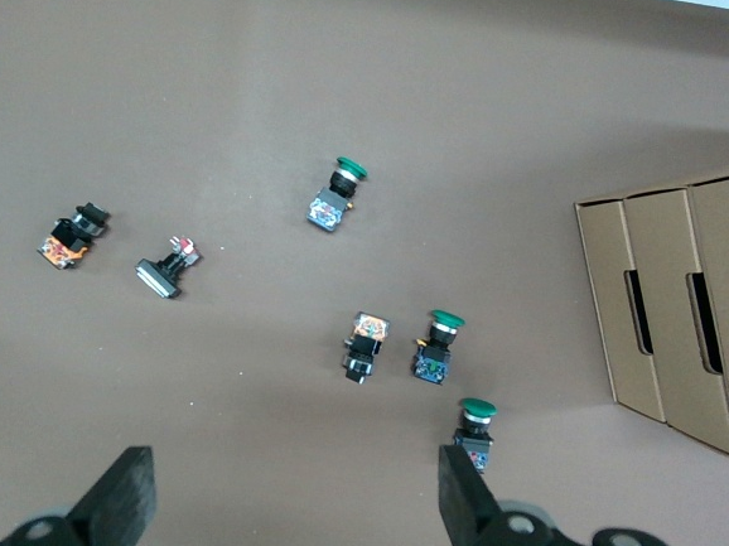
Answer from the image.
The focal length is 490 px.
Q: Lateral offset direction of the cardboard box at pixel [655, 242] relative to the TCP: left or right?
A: right
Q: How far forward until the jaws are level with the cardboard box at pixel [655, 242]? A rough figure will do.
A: 29 cm
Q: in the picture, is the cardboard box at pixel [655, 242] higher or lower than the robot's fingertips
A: higher
